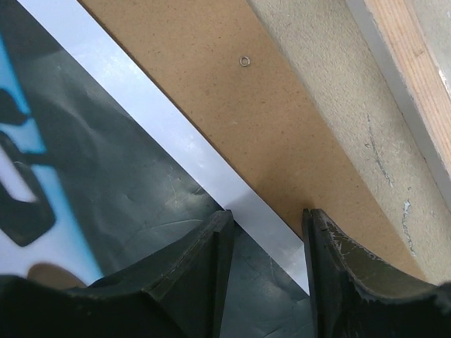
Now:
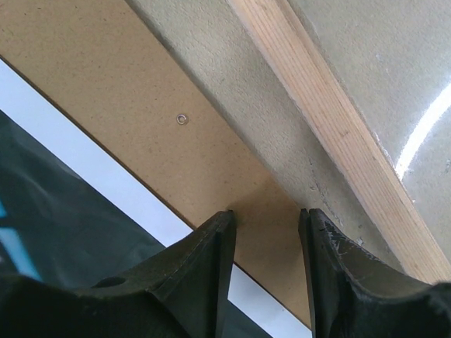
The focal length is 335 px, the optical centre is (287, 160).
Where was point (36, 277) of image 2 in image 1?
[72, 220]
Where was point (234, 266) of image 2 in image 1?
[281, 221]
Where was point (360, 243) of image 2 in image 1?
[405, 207]
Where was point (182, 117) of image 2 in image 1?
[245, 59]
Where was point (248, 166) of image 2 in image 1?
[307, 117]
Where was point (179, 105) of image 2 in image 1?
[244, 45]
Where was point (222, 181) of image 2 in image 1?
[279, 130]
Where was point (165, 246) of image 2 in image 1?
[212, 195]
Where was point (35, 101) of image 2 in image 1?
[89, 28]
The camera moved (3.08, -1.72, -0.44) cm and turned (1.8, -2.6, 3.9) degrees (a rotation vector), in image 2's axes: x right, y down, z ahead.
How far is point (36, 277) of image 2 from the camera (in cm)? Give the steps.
Same point in image 1: (72, 220)
Lens distortion: small
Corrected for the turn = (72, 220) rotated by (-1.8, 2.6, -3.9) degrees = (96, 243)
Shift in x = 96 − 36 = 60 px
Pixels from centre = 96 − 287 = -191 px
Depth = (focal length × move right − pixels from centre × move ahead) ÷ shift = (335 × 3.08 − (-191) × (-0.44)) ÷ 60 = (1031.8 − 84.04) ÷ 60 = 947.76 ÷ 60 = 15.8 cm
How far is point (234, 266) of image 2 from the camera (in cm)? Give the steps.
Same point in image 1: (281, 221)
Lens distortion: small
Corrected for the turn = (281, 221) rotated by (-1.8, 2.6, -3.9) degrees = (301, 232)
Shift in x = 301 − 234 = 67 px
Pixels from centre = 301 − 287 = 14 px
Depth = (focal length × move right − pixels from centre × move ahead) ÷ shift = (335 × 3.08 − 14 × (-0.44)) ÷ 67 = (1031.8 − (-6.16)) ÷ 67 = 1037.96 ÷ 67 = 15.5 cm
